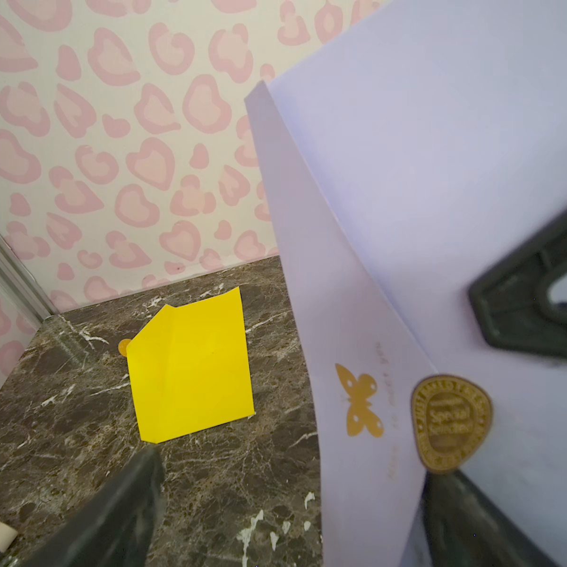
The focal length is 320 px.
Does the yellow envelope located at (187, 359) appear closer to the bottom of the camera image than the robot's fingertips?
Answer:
no
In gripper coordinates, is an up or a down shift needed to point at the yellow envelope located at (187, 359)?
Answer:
down
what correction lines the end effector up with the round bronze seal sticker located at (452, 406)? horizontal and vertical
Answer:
right 41mm, up 27mm
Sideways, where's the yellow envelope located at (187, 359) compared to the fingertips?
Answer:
left 132mm
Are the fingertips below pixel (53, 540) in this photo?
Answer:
no
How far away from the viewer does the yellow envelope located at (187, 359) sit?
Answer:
427mm
